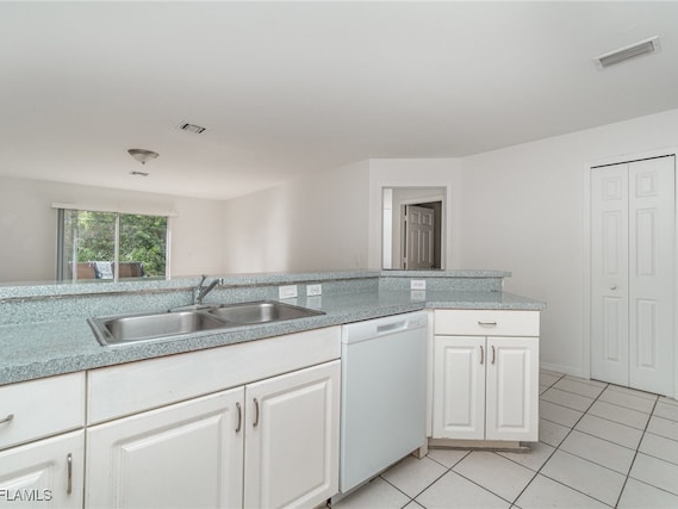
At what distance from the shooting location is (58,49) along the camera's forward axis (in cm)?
191

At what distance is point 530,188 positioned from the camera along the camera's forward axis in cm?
336

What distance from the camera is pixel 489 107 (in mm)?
2579

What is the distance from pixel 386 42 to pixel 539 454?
8.12 ft

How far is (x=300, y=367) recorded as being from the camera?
132 cm

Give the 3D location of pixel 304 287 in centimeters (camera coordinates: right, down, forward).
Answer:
(-21, 20, 202)

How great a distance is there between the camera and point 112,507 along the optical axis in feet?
3.14

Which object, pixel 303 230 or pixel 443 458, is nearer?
pixel 443 458

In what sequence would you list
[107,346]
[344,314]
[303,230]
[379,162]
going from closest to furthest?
[107,346]
[344,314]
[379,162]
[303,230]

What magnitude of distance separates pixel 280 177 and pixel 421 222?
2.47 metres

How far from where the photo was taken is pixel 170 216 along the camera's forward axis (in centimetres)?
669

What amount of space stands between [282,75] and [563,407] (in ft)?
10.3

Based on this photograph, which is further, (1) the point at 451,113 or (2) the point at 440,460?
(1) the point at 451,113

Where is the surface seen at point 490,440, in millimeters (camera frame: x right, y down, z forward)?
(868, 1061, 1834)

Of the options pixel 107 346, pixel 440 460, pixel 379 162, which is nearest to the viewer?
pixel 107 346

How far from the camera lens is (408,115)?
2729mm

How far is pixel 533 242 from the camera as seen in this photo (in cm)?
335

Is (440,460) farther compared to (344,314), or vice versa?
(440,460)

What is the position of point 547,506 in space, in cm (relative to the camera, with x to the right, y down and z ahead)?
(95, 114, 145)

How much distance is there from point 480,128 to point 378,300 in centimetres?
215

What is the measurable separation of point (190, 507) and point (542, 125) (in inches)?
141

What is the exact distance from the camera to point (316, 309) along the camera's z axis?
5.21 feet

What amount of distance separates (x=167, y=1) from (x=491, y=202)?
337 centimetres
